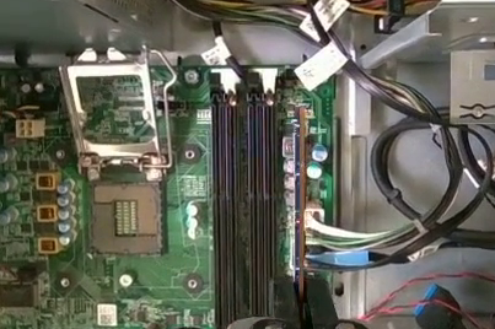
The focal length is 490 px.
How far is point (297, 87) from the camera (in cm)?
27.1
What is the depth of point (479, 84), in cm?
22.6
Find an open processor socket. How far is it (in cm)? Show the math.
Location: (124, 212)
Endpoints: (126, 253), (128, 184)
Apparent size = sqrt((128 - 126)^2 + (253 - 184)^2) = 69 px
Actual size ≈ 4.0 cm
Distance from the camera = focal length * actual size / apparent size = 490 * 4.0 / 69 = 28.4 cm
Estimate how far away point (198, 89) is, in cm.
27.3
